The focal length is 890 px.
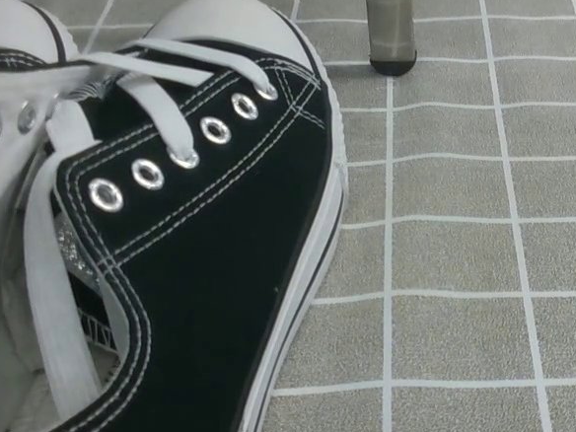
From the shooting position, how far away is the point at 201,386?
0.754 feet

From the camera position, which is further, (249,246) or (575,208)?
(575,208)

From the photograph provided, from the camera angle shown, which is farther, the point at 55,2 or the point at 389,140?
the point at 55,2

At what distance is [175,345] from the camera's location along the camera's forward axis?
0.745ft

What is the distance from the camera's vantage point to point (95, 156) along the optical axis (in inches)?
9.27

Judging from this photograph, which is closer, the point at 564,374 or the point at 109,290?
the point at 109,290

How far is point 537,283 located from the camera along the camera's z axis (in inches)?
12.07

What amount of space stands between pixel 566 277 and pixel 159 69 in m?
0.152

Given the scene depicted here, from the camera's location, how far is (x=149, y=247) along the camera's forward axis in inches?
9.27

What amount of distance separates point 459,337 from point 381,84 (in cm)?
17.1

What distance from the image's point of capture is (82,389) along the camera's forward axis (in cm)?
22.4

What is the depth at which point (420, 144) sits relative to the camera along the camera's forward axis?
384 millimetres

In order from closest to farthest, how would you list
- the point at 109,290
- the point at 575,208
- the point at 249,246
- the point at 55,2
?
the point at 109,290 → the point at 249,246 → the point at 575,208 → the point at 55,2

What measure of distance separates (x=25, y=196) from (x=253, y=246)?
0.062 m

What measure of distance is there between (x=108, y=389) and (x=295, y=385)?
9.4 centimetres

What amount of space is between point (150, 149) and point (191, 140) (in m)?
0.016

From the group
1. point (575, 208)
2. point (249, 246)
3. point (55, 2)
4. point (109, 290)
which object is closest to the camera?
point (109, 290)

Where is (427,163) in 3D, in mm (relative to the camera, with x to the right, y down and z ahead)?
(58, -22, 373)

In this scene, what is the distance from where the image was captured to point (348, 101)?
42.0 cm

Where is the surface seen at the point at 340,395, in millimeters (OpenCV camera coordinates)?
(16, 57, 282)

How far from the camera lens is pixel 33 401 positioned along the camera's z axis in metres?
0.274

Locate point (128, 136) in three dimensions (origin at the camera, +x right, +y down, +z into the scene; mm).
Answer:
(-40, -20, 245)

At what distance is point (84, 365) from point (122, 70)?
9.3 centimetres
